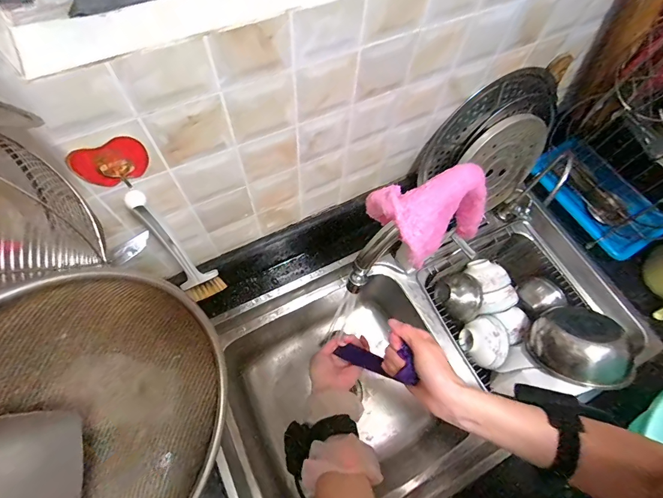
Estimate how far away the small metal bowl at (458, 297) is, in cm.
74.5
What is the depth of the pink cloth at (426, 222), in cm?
41.7
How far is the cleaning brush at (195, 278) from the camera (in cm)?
43.6
